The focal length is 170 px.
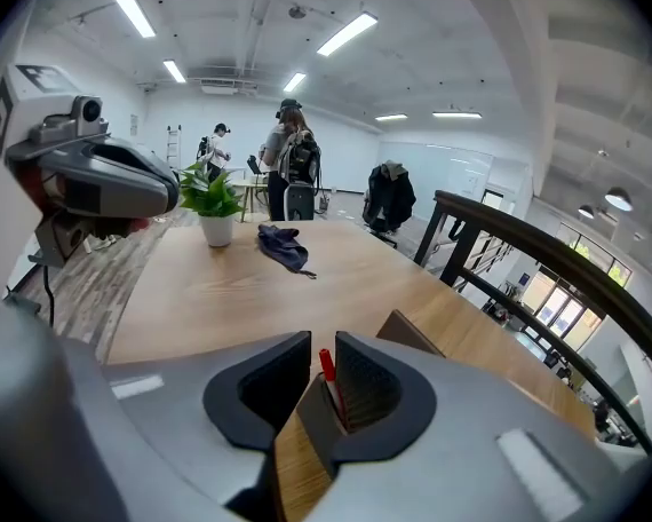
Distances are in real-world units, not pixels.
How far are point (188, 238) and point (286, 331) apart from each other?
1.469 feet

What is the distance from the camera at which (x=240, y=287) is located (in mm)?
336

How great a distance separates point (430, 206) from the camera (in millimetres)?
4150

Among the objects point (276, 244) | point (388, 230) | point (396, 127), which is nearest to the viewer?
point (276, 244)

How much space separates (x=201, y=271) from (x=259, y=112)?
5.55 meters

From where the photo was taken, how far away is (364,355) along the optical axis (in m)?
0.08

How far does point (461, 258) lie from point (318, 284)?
1.654 ft

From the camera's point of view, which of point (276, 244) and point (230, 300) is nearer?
point (230, 300)

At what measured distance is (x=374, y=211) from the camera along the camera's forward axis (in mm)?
2008

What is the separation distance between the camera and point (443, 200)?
525 mm

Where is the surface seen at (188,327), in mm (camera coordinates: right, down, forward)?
(-225, 113, 231)

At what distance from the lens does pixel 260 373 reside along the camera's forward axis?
0.209 feet

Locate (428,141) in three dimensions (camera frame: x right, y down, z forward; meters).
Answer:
(2.870, -3.299, 3.759)

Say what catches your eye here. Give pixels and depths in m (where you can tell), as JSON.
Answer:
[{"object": "black railing", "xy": [533, 252]}, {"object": "pen holder", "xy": [410, 334], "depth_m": 0.117}, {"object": "red pen", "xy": [325, 366]}]

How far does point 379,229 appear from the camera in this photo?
2.10 m

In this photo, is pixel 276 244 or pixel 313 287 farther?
pixel 276 244

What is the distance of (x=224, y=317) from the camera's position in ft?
0.88

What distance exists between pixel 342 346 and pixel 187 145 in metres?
5.97
